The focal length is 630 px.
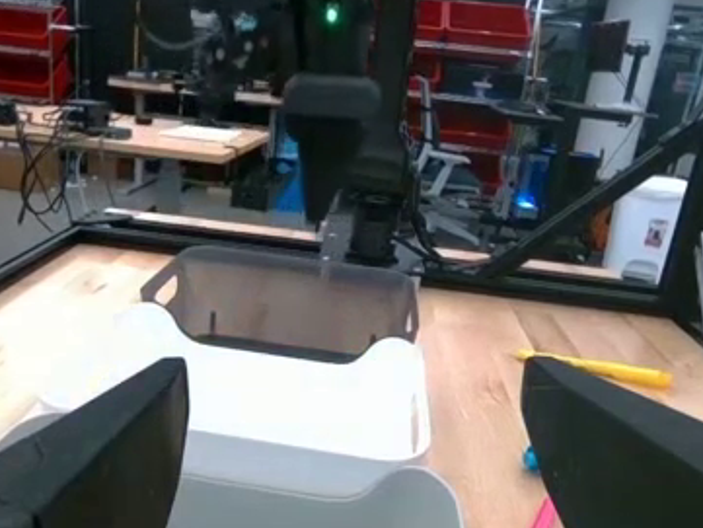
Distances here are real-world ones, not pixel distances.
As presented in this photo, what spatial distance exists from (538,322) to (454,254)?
0.582ft

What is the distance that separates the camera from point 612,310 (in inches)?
30.52

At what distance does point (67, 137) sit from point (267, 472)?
6.236 ft

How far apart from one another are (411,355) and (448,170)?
3.78 metres

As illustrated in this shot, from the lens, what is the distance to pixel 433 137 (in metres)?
4.18

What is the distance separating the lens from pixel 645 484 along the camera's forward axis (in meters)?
0.08

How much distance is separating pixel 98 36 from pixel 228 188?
2284mm

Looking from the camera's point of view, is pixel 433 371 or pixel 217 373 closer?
pixel 217 373

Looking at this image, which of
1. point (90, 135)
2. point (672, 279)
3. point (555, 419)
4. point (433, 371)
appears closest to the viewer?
point (555, 419)

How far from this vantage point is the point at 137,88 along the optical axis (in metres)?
4.35

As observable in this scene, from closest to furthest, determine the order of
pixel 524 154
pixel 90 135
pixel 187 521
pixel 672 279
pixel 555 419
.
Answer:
1. pixel 555 419
2. pixel 187 521
3. pixel 672 279
4. pixel 90 135
5. pixel 524 154

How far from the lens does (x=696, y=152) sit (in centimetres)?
72.3

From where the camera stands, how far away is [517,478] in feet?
1.38

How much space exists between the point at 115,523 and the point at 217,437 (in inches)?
8.37

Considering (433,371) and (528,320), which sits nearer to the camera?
(433,371)

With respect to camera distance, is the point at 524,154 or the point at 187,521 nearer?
the point at 187,521

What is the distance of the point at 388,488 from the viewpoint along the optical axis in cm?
27.6

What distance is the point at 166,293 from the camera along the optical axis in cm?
49.8

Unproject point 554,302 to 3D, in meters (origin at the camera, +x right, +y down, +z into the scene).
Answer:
(0.241, 0.047, 0.774)

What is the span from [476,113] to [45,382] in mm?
4108

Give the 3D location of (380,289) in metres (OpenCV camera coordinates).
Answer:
(0.024, 0.022, 0.545)

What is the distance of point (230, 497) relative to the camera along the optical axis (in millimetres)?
284

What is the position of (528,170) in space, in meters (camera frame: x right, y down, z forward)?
(1.160, -0.615, 4.275)
